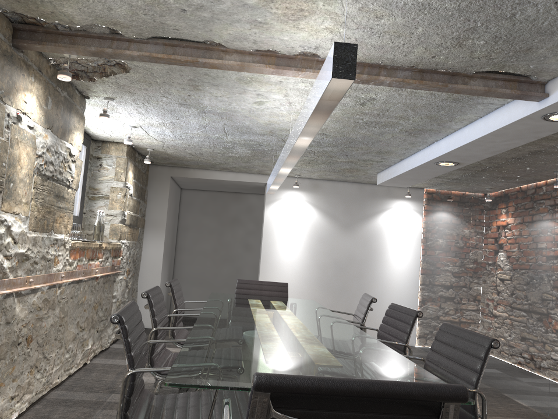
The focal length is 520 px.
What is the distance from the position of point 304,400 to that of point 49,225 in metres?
2.70

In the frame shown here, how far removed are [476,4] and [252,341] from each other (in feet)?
5.47

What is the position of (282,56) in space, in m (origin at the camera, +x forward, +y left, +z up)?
(2.77, -0.02, 0.82)

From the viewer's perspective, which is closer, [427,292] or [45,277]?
[45,277]

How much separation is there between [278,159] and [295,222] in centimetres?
355

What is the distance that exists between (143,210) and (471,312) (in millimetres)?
4080

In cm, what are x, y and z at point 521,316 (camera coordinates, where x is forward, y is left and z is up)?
(454, -212, -93)

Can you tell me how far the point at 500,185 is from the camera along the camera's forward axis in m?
5.10

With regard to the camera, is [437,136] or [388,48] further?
[437,136]

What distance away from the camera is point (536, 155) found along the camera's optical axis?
451 centimetres

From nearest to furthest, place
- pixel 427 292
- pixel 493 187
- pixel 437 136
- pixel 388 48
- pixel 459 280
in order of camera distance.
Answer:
pixel 388 48, pixel 437 136, pixel 493 187, pixel 459 280, pixel 427 292

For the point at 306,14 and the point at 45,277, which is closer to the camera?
the point at 306,14

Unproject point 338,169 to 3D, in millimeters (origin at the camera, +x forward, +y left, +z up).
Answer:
(6141, -701, 477)

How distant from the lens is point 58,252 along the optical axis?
3539 millimetres

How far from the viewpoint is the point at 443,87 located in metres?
2.83

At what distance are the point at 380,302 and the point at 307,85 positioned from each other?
175 inches

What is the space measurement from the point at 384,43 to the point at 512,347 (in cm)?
332

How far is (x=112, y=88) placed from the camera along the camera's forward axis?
358 centimetres

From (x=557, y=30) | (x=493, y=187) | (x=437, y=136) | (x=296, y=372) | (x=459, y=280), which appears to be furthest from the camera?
(x=459, y=280)

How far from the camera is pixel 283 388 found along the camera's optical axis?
1086 millimetres

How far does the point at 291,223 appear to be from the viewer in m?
6.98

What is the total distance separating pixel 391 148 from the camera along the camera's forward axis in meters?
4.84

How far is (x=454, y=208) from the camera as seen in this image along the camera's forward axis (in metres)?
6.11
